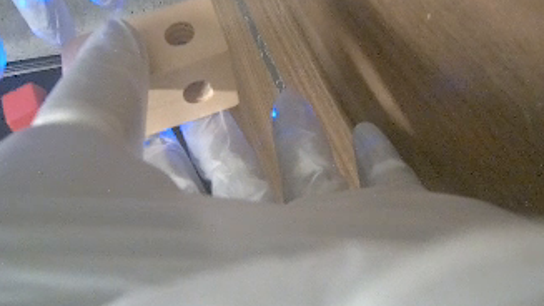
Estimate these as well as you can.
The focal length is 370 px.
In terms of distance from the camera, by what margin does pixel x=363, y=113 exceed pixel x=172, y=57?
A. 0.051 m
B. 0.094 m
B

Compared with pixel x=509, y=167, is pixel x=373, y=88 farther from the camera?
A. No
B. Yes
B

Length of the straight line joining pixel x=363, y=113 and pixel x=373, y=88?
0.018 m.

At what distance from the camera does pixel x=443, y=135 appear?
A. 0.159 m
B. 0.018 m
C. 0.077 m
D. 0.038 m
A

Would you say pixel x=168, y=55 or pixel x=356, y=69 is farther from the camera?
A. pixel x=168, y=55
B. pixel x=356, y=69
B

